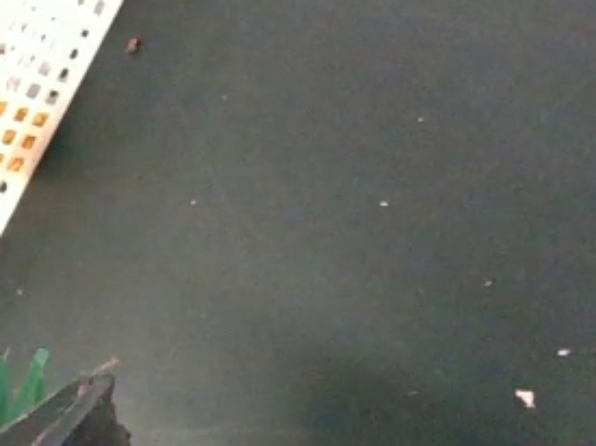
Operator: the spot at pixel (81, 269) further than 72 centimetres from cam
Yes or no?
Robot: No
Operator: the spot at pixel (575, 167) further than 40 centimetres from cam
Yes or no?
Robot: No
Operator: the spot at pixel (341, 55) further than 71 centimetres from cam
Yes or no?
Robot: No
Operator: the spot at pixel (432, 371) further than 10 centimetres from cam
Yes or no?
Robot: Yes
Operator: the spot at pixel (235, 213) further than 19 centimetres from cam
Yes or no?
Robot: Yes
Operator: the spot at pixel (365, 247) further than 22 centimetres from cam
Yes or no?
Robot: Yes
